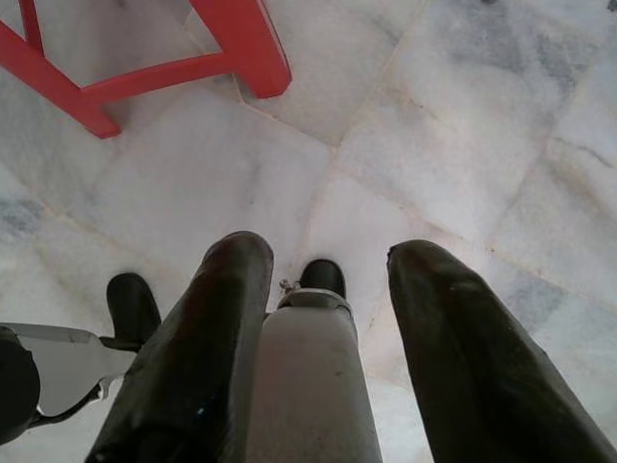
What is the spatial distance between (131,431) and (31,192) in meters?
0.747

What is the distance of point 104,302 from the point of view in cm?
65.1

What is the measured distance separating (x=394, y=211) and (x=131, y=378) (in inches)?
23.16

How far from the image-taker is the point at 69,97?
519mm

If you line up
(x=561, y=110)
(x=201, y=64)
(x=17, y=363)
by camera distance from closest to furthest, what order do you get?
(x=17, y=363) → (x=201, y=64) → (x=561, y=110)

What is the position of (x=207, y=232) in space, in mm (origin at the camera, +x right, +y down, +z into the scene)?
(-164, 1, 643)

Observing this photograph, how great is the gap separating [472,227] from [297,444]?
1.901ft

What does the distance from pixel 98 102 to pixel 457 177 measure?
53.3 cm

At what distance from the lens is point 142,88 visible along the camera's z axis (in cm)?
54.1

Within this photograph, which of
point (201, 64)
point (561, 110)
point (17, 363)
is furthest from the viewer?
point (561, 110)

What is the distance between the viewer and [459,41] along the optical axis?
2.049ft

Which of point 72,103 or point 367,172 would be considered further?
point 367,172

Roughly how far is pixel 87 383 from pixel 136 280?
252 millimetres

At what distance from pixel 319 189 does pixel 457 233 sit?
227 millimetres

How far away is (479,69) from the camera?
0.623m

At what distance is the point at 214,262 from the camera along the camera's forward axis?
8.2 centimetres

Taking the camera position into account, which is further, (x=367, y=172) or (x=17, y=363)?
(x=367, y=172)

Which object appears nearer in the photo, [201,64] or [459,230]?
[201,64]

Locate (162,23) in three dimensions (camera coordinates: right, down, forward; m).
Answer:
(-0.238, -0.337, 0.644)

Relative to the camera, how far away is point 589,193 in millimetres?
619

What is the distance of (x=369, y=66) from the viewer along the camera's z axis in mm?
630

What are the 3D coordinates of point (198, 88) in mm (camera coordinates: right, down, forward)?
(-179, -230, 642)

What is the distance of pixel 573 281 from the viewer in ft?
2.038
